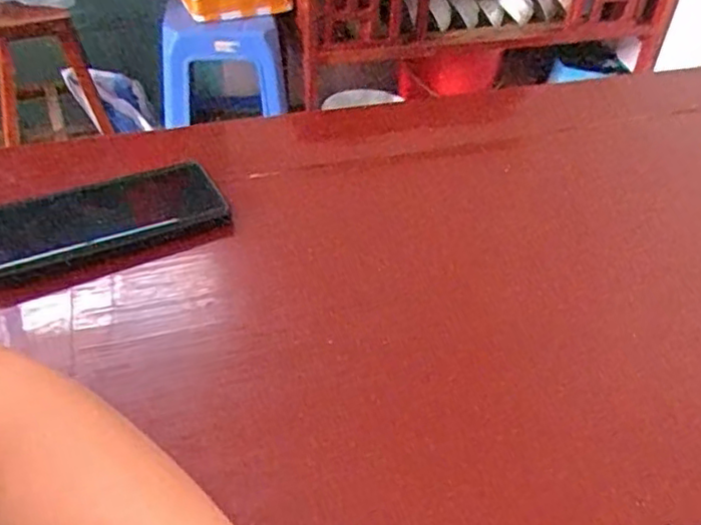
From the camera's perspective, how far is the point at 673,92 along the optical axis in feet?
2.054

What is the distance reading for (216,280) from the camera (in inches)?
19.02

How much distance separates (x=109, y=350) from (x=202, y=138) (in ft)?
0.622

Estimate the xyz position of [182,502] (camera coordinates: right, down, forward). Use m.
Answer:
(-0.068, 0.096, 0.268)

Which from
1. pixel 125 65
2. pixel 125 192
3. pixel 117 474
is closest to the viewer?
pixel 117 474

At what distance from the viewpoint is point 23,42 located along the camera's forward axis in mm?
1673

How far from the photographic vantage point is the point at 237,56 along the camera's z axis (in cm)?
168.8

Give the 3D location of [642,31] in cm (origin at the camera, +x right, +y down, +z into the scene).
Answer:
(86.0, -68.2, 190.2)

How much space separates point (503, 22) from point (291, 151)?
152.0cm

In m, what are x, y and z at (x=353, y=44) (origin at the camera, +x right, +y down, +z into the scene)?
(0.009, -0.585, 1.767)

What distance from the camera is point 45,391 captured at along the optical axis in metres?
0.285

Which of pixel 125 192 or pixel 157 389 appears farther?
pixel 157 389

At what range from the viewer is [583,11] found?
181.6 centimetres

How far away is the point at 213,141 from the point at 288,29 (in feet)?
3.970

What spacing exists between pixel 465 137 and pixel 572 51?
1.565 metres

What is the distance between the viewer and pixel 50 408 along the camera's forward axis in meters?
0.279

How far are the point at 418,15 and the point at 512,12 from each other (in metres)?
0.297

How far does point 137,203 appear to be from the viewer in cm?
46.2

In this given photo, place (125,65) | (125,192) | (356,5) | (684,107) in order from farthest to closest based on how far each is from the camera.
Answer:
(125,65), (356,5), (684,107), (125,192)

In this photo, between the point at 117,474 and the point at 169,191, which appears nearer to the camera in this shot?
the point at 117,474

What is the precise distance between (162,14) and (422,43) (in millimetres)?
687

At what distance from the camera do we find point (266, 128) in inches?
21.58

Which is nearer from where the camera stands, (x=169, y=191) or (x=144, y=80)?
(x=169, y=191)
